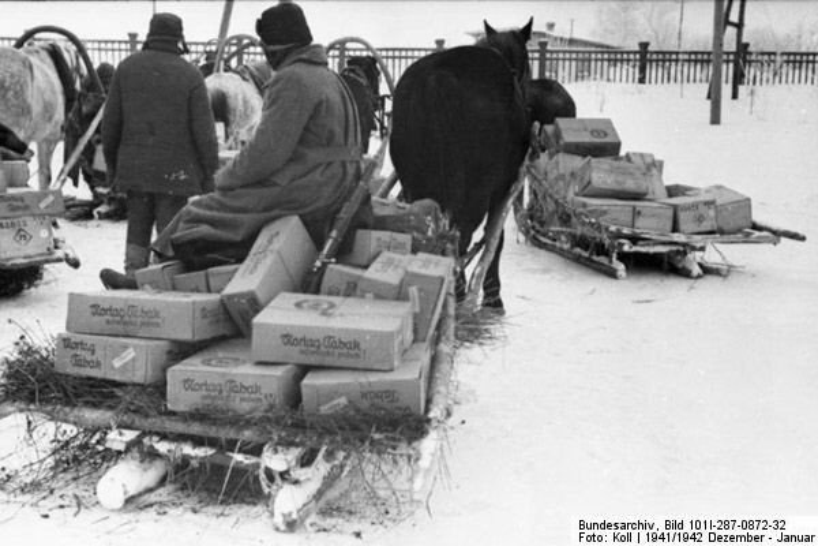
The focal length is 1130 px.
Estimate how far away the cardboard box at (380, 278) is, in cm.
444.1
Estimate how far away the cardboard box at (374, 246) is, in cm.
491.4
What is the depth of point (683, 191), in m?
10.191
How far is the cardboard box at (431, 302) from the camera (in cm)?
445.7
